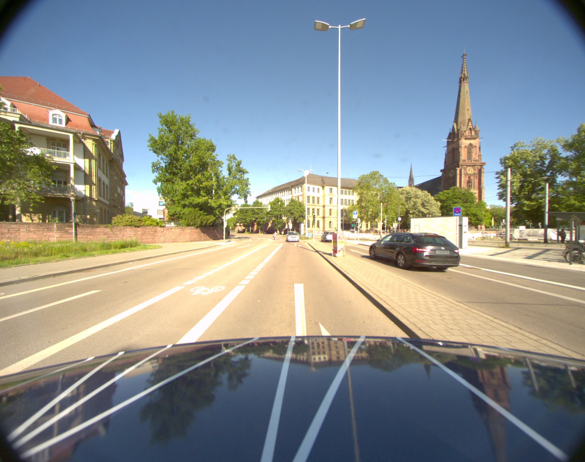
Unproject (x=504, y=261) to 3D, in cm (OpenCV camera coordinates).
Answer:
(1133, 153, 1105)

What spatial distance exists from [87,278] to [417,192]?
7387 centimetres

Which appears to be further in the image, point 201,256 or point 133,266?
point 201,256

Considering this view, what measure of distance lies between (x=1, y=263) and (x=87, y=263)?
9.96 feet

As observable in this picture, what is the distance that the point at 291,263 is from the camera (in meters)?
10.8

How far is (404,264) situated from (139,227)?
27.7 meters

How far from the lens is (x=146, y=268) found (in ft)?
33.7

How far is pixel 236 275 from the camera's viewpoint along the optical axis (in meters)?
7.96

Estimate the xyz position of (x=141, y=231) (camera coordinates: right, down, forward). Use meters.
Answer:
(-18.01, -0.26, 24.33)

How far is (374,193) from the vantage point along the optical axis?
62862 millimetres

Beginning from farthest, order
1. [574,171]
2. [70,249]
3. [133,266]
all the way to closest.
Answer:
[574,171], [70,249], [133,266]

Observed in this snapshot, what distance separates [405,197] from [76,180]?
259 ft

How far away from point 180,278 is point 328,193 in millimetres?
76092

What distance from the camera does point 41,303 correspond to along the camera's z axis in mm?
5230

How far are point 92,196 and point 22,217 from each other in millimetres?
7036

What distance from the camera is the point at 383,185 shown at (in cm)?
6217

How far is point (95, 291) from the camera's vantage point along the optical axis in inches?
246

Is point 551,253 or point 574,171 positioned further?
point 574,171

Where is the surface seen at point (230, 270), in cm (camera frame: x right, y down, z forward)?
(-279, 166, 912)

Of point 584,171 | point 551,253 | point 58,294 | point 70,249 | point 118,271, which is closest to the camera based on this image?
point 58,294

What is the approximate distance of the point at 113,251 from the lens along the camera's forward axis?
1477cm

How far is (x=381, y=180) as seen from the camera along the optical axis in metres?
66.0

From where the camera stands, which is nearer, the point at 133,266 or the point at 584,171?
the point at 133,266
